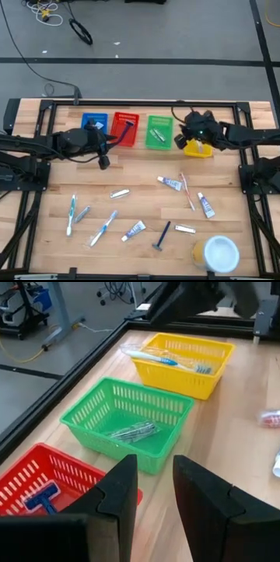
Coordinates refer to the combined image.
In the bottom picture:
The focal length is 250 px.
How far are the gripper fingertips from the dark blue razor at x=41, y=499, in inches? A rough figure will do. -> 9
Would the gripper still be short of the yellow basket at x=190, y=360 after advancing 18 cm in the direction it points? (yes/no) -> yes
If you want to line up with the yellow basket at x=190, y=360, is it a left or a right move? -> right
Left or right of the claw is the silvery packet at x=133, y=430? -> left
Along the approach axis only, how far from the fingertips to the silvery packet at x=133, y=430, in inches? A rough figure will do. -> 10
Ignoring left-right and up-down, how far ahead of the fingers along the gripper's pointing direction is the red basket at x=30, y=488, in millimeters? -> 163
